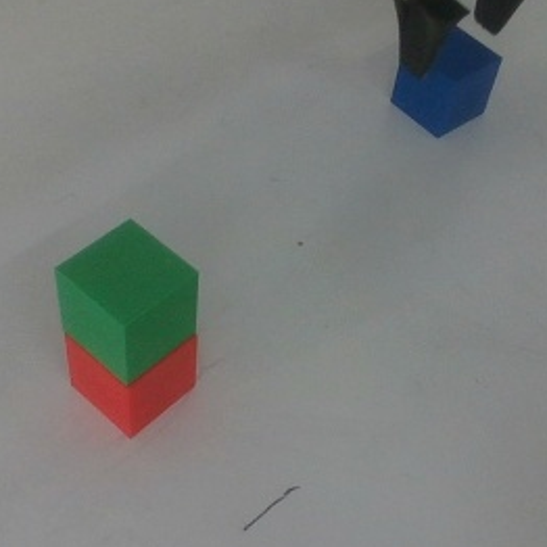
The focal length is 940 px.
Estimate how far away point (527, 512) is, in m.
0.508
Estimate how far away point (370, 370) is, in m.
0.561
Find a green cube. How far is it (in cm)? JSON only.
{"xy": [126, 284], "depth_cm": 45.6}
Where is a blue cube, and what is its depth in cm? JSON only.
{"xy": [441, 97], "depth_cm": 66.7}
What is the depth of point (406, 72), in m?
0.682
